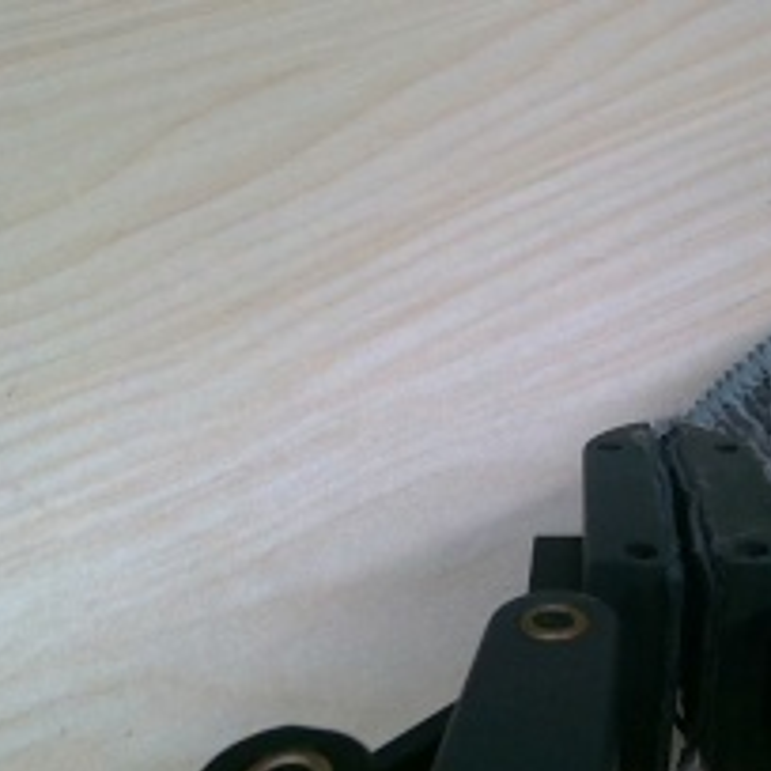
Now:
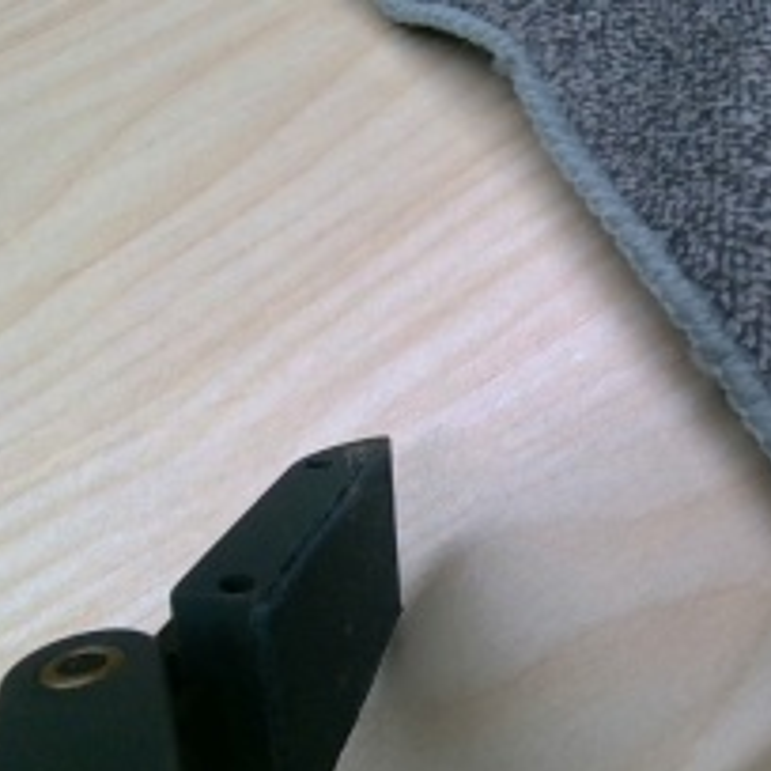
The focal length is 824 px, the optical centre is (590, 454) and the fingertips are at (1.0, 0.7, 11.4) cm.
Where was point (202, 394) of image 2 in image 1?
[230, 339]
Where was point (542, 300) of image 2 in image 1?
[502, 307]
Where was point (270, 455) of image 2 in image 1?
[283, 392]
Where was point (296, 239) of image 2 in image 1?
[314, 235]
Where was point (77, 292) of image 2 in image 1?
[129, 248]
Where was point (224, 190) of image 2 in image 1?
[258, 188]
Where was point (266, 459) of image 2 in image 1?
[280, 395]
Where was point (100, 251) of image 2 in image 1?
[150, 219]
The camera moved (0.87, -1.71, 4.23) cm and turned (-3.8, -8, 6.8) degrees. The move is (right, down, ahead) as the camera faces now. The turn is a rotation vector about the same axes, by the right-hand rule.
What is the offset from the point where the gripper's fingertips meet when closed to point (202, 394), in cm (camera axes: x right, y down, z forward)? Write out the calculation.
Same point in image 1: (230, 339)
Lens distortion: small
Corrected for the turn = (230, 339) rotated by (3.8, 8, -6.8) degrees = (343, 325)
Disparity in x = 343 − 202 = 141 px
Pixels from centre = 343 − 590 = -247 px
Depth = (focal length × move right − pixels from centre × move ahead) / disparity = (824 × 0.87 − (-247) × 4.23) / 141 = (716.88 − (-1044.81)) / 141 = 1761.69 / 141 = 12.5 cm
Right of the camera = (x − centre x) × depth / focal length = (202 − 590) × 12.5 / 824 = -5.9 cm
Down from the camera = (y − centre y) × depth / focal length = (394 − 454) × 12.5 / 824 = -0.9 cm
From the fingertips = (right, down, depth) − fingertips = (-5.9, -0.9, 12.5) − (1.0, 0.7, 11.4) = (-6.9, -1.6, 1.1) cm
If I closed now, would that point be between the fingertips? no
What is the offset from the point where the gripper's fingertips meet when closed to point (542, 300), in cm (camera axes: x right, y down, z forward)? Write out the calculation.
Same point in image 1: (502, 307)
Lens distortion: small
Corrected for the turn = (502, 307) rotated by (3.8, 8, -6.8) degrees = (597, 256)
Disparity in x = 597 − 542 = 55 px
Pixels from centre = 597 − 590 = 7 px
Depth = (focal length × move right − pixels from centre × move ahead) / disparity = (824 × 0.87 − 7 × 4.23) / 55 = (716.88 − 29.61) / 55 = 687.27 / 55 = 12.5 cm
Right of the camera = (x − centre x) × depth / focal length = (542 − 590) × 12.5 / 824 = -0.7 cm
Down from the camera = (y − centre y) × depth / focal length = (300 − 454) × 12.5 / 824 = -2.3 cm
From the fingertips = (right, down, depth) − fingertips = (-0.7, -2.3, 12.5) − (1.0, 0.7, 11.4) = (-1.7, -3.0, 1.1) cm
If I closed now, would that point be between the fingertips? no
